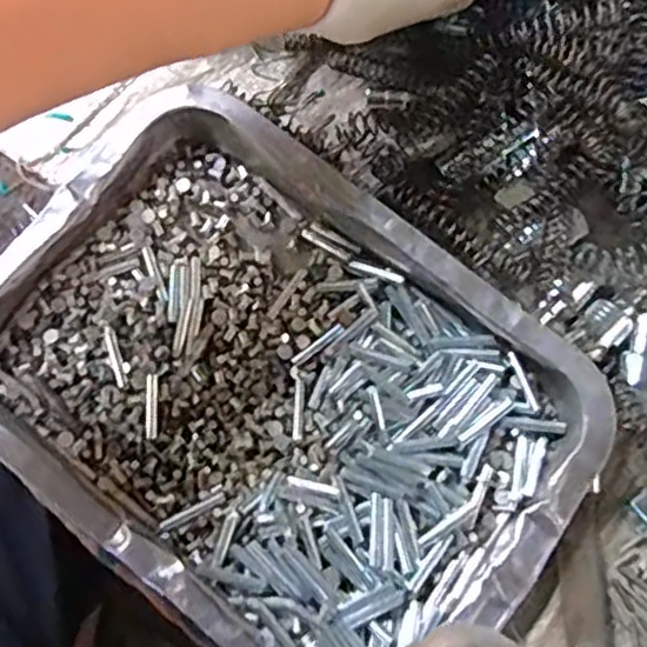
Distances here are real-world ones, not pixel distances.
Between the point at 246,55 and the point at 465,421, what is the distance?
8.79 inches

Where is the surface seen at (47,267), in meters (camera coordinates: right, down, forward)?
(-0.128, -0.027, 0.354)

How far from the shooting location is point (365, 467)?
33.6 centimetres

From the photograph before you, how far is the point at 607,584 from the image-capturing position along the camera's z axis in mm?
345

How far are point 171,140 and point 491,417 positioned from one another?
0.198 meters

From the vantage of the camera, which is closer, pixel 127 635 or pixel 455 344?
pixel 455 344

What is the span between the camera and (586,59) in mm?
339

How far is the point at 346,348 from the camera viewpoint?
1.146 feet

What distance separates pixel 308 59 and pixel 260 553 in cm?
24.7

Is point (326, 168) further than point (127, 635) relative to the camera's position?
No

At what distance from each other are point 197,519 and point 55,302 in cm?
11.6

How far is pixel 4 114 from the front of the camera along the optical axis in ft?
0.835

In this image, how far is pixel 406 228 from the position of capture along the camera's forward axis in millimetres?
340

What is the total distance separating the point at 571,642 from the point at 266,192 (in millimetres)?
232

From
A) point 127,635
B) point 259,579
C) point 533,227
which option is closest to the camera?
point 259,579

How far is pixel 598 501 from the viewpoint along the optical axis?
1.143ft

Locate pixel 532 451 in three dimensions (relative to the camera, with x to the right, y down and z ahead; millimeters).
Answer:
(91, 54, 346)

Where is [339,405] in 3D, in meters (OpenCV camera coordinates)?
(0.007, 0.034, 0.341)

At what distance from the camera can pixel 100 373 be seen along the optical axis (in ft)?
1.146

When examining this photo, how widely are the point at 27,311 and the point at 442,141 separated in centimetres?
21.5

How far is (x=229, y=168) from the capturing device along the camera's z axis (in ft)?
1.213

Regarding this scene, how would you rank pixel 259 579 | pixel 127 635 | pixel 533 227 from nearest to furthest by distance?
pixel 259 579, pixel 533 227, pixel 127 635

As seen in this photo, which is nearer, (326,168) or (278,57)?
(326,168)
